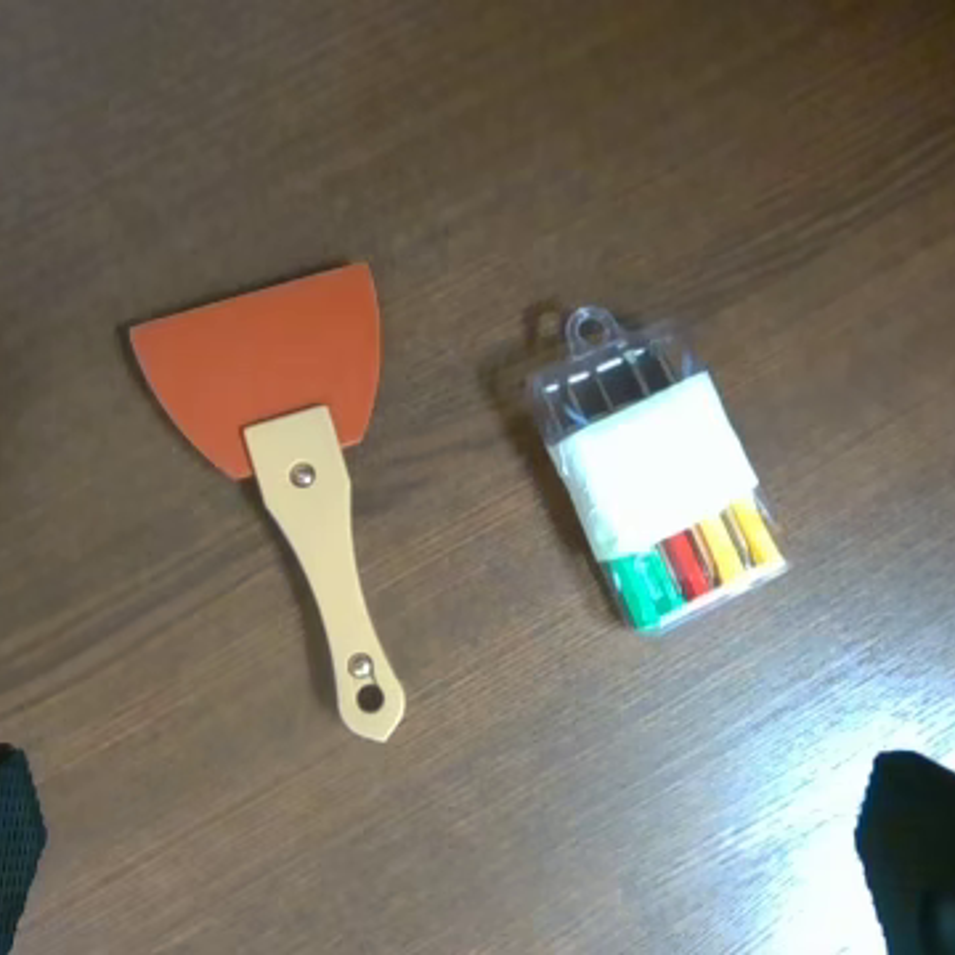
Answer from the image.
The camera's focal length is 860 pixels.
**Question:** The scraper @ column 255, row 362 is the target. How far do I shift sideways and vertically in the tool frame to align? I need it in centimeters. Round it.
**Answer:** Go 7 cm to the left and 3 cm down.

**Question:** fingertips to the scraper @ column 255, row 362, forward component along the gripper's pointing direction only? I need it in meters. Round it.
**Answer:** 0.26 m along the approach axis.

